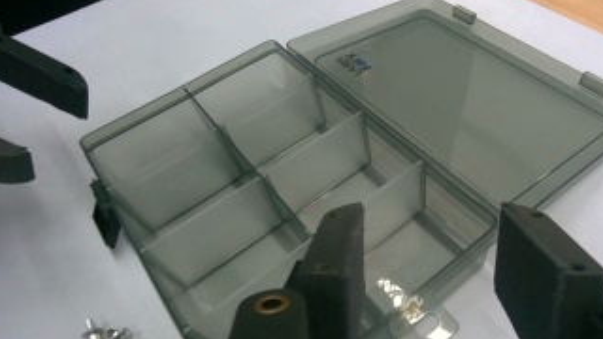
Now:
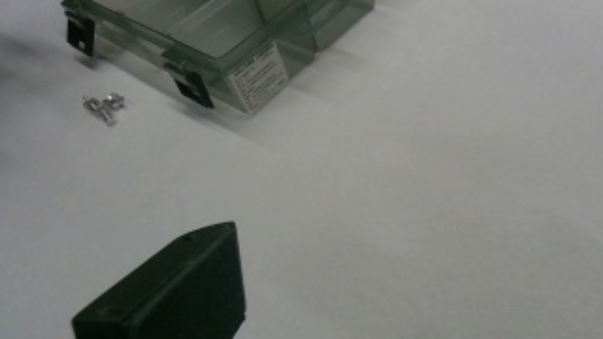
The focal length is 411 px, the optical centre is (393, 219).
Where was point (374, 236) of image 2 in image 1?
out of view
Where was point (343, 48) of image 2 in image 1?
hidden
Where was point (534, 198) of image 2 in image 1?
out of view
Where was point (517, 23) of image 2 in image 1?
out of view
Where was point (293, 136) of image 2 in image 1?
out of view
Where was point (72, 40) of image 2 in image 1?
[99, 217]
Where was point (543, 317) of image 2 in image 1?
out of view
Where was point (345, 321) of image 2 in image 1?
out of view
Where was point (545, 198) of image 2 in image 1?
out of view
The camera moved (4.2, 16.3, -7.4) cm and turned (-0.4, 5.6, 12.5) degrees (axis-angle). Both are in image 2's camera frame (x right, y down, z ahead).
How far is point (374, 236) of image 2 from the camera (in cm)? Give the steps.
Same point in image 1: out of view, so can't triangulate
Depth by eye ≈ 19.5 cm
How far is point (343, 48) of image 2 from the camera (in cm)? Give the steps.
Same point in image 1: hidden, so can't triangulate
Depth by eye ≈ 27.0 cm
